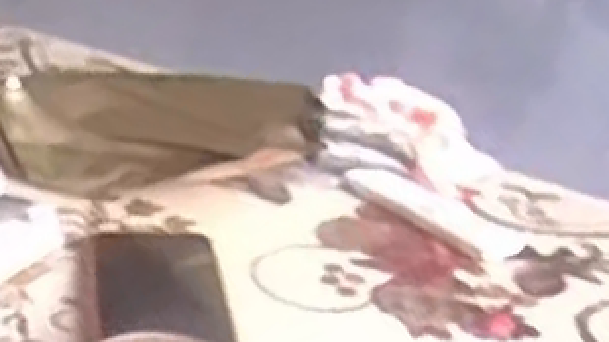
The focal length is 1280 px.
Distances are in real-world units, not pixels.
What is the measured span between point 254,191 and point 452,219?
0.469 ft

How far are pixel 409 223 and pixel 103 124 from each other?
0.745 feet

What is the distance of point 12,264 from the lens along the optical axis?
2.565 ft

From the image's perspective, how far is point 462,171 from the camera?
100.6 centimetres

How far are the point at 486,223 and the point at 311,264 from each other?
0.486 feet

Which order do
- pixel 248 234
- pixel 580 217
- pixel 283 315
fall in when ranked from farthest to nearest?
pixel 580 217
pixel 248 234
pixel 283 315

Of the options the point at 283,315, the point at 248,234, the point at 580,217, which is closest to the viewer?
the point at 283,315

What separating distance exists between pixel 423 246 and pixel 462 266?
3.1 cm

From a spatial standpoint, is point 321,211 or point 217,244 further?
point 321,211

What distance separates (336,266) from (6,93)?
270mm

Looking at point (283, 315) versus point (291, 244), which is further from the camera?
point (291, 244)

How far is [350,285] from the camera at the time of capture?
2.705ft

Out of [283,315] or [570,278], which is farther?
[570,278]

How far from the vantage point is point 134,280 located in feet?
2.62

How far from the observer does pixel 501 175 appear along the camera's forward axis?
993 mm

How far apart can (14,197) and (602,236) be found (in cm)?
42.8

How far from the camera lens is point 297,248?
85.5cm

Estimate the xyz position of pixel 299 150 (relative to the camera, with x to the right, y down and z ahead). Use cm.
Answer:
(-0.3, -1.4, 86.6)

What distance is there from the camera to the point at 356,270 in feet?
2.77

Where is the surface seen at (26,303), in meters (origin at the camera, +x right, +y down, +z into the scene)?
(-0.163, 0.078, 0.745)

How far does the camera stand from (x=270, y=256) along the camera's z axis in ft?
2.74

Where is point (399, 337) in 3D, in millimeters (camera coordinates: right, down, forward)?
(57, 100, 779)

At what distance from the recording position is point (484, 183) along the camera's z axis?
1.00m
